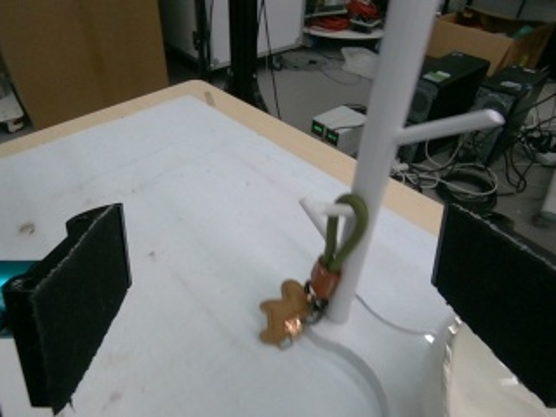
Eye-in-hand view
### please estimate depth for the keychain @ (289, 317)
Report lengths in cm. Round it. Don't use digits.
thirty-two centimetres

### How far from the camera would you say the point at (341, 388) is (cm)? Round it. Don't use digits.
twenty-nine centimetres

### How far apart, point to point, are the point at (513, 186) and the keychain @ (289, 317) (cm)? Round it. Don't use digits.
one hundred fifty-seven centimetres

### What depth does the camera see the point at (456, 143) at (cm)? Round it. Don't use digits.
one hundred seventy-one centimetres

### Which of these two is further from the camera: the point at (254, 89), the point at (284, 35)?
the point at (284, 35)

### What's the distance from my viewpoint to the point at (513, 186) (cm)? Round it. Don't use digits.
one hundred fifty-eight centimetres

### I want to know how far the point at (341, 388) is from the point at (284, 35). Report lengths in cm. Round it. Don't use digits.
two hundred fifty-one centimetres

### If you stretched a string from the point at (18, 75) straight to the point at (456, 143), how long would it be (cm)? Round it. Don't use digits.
one hundred ninety-five centimetres

